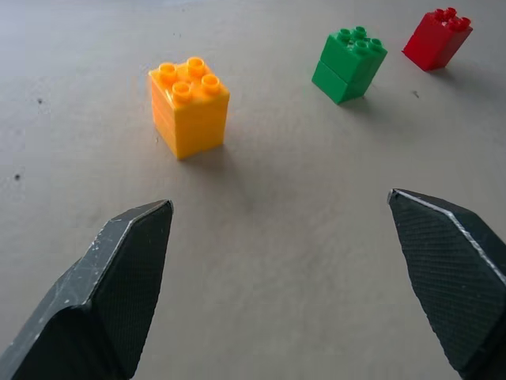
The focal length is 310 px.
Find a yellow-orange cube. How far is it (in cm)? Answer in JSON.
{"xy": [190, 108], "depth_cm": 14.3}
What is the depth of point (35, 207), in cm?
13.0
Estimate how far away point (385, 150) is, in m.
0.20
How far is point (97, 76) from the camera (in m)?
0.18
